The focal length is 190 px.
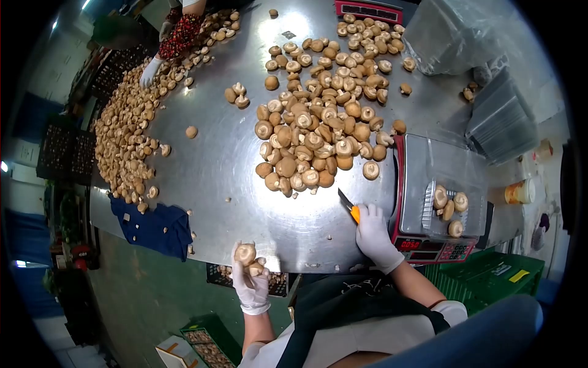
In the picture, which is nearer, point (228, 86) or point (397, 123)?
point (397, 123)

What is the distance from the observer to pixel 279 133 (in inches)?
18.11

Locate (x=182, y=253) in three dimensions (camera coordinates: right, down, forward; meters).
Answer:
(-0.351, 0.223, 0.534)

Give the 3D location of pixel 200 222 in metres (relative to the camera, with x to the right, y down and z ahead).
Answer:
(-0.269, 0.111, 0.535)

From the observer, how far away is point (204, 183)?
0.55 m

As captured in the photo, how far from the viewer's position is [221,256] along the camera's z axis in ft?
1.68

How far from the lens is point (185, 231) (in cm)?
53.0

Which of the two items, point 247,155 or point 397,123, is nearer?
point 397,123

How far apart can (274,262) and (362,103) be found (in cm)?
51.9

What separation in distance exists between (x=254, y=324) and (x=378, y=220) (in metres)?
0.35

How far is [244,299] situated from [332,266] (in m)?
0.24

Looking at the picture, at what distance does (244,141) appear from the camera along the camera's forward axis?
21.15 inches

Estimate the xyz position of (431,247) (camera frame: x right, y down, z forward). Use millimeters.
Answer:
(355, 150, 343)

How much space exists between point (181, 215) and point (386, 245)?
0.58 meters

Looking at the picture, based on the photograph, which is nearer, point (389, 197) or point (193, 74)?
point (389, 197)

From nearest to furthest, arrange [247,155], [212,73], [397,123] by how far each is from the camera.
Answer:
[397,123] < [247,155] < [212,73]

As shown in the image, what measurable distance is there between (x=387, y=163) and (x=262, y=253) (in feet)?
1.37

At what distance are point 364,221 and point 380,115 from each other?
0.31 m

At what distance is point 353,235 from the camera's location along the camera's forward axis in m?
0.45

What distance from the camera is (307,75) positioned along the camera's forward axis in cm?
52.5

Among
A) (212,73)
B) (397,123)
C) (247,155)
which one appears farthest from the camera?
(212,73)

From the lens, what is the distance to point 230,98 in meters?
0.53

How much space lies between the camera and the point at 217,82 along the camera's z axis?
0.58 metres
